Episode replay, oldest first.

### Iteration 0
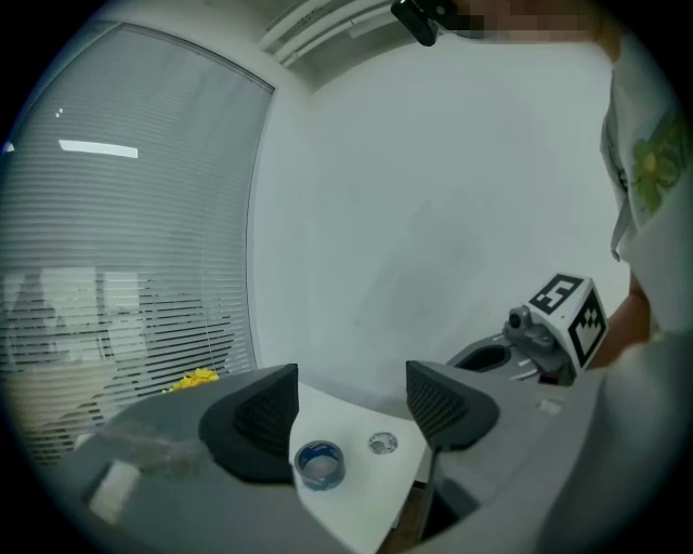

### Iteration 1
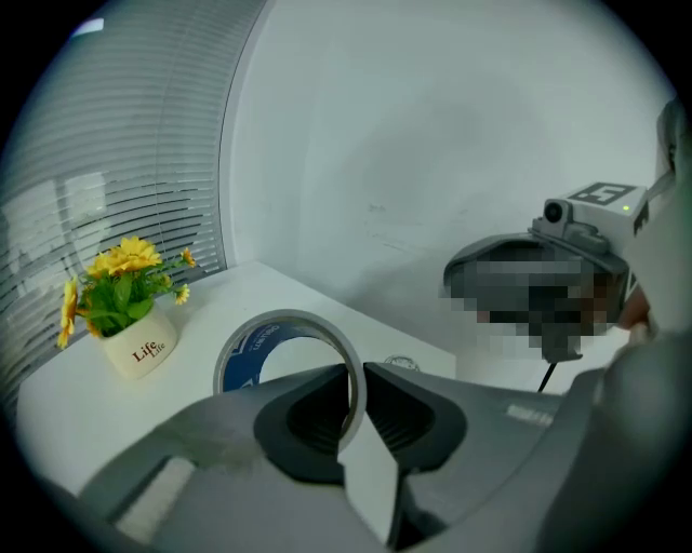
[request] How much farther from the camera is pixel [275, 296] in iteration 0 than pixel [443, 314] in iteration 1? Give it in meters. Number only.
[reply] 0.182
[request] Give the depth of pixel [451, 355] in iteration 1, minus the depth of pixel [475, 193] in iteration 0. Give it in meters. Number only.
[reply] -0.155
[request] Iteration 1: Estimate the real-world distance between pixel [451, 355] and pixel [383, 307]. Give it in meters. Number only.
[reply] 0.322
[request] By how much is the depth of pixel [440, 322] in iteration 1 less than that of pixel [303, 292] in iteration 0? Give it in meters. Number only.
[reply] 0.296
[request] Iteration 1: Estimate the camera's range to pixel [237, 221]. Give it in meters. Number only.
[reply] 0.399
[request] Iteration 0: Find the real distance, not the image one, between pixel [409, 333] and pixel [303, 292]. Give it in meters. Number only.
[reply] 0.517
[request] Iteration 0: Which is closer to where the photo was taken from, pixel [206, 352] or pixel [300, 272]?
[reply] pixel [206, 352]
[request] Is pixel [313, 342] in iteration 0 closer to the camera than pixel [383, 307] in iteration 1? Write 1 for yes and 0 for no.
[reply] 0
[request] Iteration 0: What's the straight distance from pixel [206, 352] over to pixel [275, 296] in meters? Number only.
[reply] 0.337
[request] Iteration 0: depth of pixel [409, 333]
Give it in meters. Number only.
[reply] 0.544
